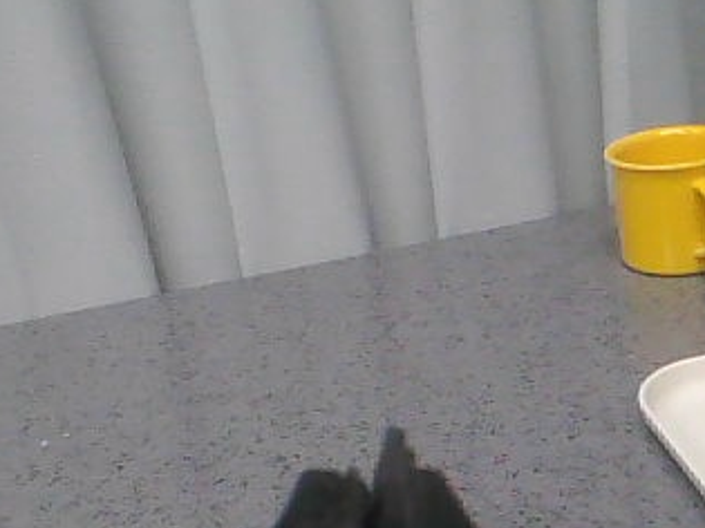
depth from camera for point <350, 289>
About 0.696 m from the camera.

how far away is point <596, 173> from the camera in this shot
The depth is 0.771 m.

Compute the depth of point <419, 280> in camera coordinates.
Around 0.692 m.

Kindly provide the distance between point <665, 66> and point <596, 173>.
Looks like 0.086 m.

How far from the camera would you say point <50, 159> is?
Approximately 0.700 m.

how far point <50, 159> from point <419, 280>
They're about 0.245 m apart.

